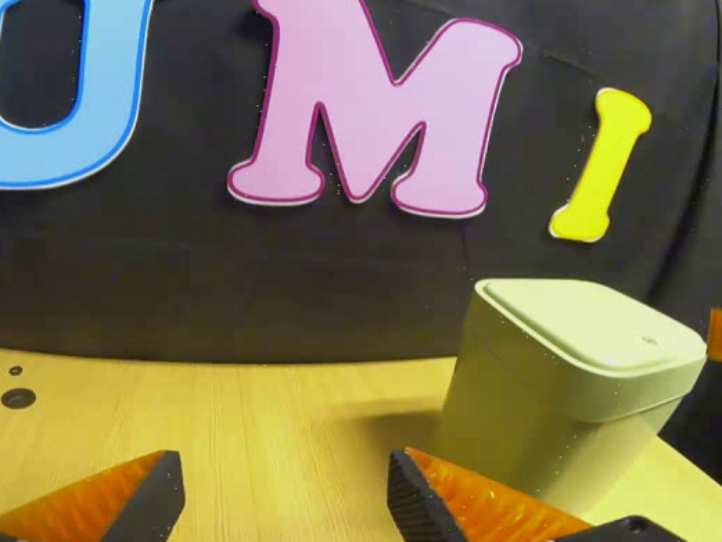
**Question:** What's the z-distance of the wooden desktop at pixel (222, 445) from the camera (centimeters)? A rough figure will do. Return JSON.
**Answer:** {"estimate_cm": 48}

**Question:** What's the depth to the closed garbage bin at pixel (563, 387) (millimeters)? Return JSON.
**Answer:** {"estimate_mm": 287}

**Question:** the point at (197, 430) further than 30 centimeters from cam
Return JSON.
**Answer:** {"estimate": true}

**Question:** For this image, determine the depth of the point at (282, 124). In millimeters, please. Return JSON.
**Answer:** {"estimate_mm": 465}

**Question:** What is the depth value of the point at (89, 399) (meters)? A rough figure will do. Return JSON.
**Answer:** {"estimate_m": 0.49}

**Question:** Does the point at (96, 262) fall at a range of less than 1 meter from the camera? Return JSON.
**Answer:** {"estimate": true}

